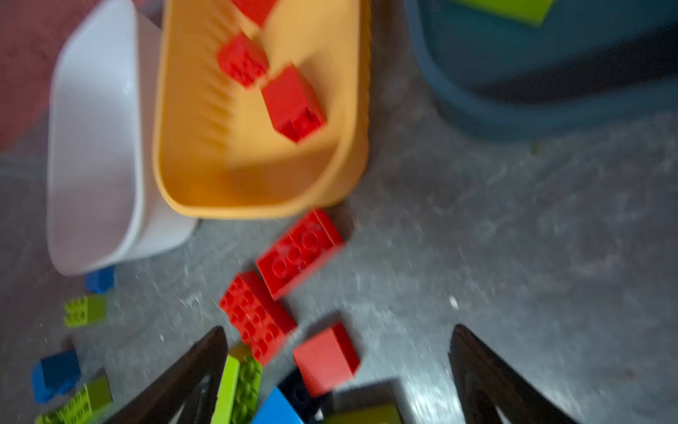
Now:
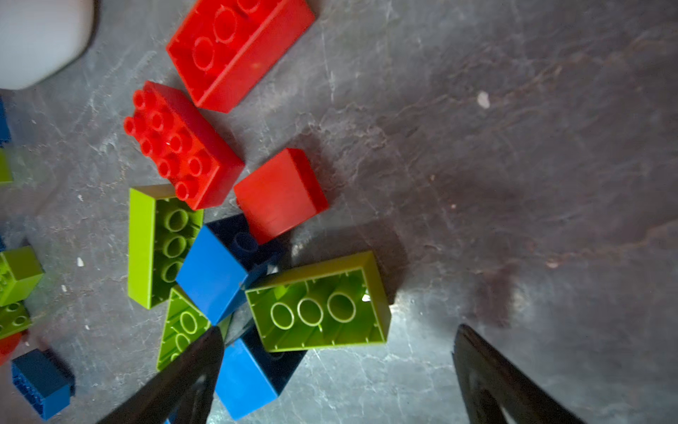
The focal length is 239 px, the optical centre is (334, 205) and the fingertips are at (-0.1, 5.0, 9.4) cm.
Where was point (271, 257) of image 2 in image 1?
[320, 406]
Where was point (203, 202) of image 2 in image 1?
[269, 358]
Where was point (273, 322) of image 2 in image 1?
out of view
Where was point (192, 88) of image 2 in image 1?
[270, 287]
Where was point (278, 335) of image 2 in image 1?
out of view
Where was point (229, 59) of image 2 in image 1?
[294, 270]
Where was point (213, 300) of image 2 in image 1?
out of view
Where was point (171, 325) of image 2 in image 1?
out of view
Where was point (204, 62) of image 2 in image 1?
[279, 271]
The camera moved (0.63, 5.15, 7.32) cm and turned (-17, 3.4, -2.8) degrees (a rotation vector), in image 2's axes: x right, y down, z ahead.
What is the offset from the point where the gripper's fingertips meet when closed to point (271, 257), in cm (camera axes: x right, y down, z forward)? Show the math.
Match in image 1: (320, 406)
Lens distortion: small, but non-square pixels can throw off triangulation
Depth ≈ 12.5 cm
Right of the camera ≈ -3.3 cm
Down from the camera ≈ 2.5 cm
Offset = (right, down, depth) − fingertips = (-3.3, 2.5, 12.5) − (-0.1, 5.0, 9.4) = (-3.2, -2.5, 3.1) cm
Between the fingers? no
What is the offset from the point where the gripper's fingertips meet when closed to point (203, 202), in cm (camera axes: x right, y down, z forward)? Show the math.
Match in image 1: (269, 358)
Lens distortion: small, but non-square pixels can throw off triangulation
Depth ≈ 13.0 cm
Right of the camera = (x − centre x) × depth ÷ focal length = (203 − 334) × 13.0 ÷ 239 = -7.1 cm
Down from the camera = (y − centre y) × depth ÷ focal length = (202 − 205) × 13.0 ÷ 239 = -0.2 cm
Offset = (right, down, depth) − fingertips = (-7.1, -0.2, 13.0) − (-0.1, 5.0, 9.4) = (-7.0, -5.2, 3.6) cm
Between the fingers? no
